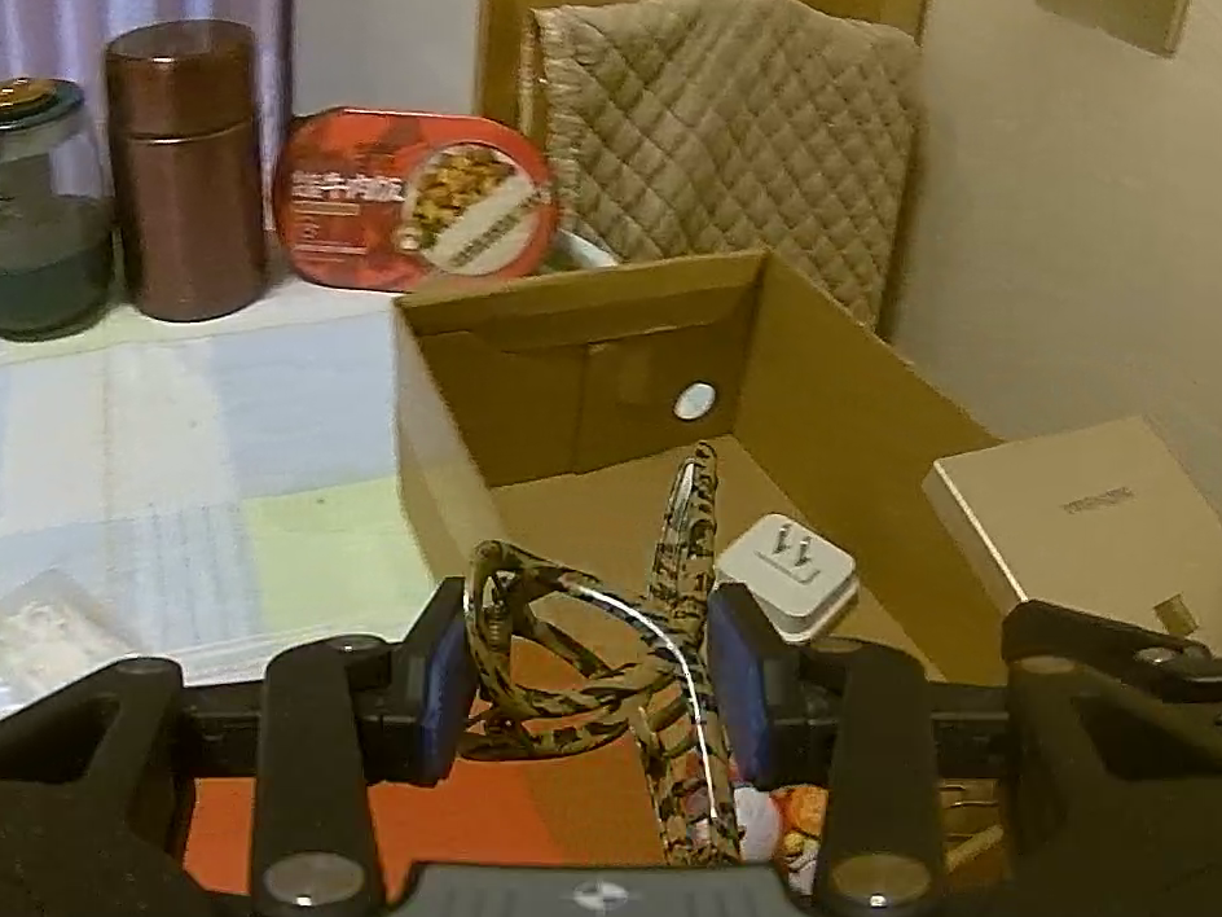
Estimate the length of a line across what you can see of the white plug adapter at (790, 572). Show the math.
Actual size ≈ 6.3 cm
Opposite edges: (744, 532), (839, 616)
Size in the image = √((839 − 744)² + (616 − 532)²) = 127 px
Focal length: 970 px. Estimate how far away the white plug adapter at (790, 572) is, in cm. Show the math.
Depth = focal length × actual size ÷ size in the image = 970 × 6.3 ÷ 127 = 48.1 cm
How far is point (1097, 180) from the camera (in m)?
0.816
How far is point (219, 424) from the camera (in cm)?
55.1
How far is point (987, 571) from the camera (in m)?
0.204
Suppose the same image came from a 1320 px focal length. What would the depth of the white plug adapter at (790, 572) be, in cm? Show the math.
Depth = focal length × actual size ÷ size in the image = 1320 × 6.3 ÷ 127 = 65.5 cm
